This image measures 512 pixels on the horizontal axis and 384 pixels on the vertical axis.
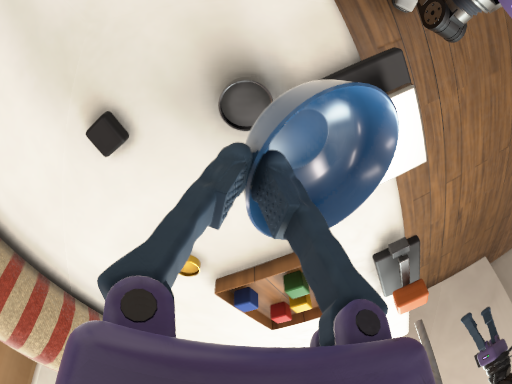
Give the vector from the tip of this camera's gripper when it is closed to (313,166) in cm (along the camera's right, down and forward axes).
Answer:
(5.0, -0.8, 6.5)

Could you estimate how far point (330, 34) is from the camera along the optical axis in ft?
0.680

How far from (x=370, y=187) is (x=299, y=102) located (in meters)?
0.113

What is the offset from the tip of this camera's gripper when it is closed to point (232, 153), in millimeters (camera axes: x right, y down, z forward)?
(-9, -5, -19)

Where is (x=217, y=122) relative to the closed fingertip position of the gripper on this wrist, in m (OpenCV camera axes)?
(-0.041, -0.065, 0.132)

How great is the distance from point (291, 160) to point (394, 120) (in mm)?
83

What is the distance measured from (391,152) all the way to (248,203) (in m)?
0.115

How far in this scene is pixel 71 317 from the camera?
17.97 inches

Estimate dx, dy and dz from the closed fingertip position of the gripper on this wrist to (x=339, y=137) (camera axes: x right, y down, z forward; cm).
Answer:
(6.9, -3.0, 5.2)

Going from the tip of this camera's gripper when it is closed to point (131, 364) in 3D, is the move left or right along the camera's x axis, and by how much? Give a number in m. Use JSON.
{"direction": "left", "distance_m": 0.018}

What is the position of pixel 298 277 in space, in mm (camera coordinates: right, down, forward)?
(77, 154, 424)

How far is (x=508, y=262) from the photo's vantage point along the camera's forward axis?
76.85 inches

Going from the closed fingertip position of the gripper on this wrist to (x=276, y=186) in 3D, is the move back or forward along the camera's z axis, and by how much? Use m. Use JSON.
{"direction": "back", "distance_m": 0.025}

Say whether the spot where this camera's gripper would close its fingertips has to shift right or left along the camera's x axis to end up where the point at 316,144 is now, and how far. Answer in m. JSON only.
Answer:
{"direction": "right", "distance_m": 0.050}

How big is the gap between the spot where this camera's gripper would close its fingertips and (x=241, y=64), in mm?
150

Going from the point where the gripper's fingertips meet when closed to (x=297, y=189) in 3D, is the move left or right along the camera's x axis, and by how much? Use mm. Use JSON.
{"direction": "right", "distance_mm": 21}

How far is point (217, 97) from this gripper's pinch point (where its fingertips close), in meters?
0.149

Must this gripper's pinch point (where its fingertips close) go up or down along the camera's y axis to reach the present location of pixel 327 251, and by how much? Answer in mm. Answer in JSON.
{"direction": "down", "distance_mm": 35}

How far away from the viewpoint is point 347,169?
19.8 centimetres

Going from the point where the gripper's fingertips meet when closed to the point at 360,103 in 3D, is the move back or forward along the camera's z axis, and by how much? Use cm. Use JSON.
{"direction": "forward", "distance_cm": 1.9}
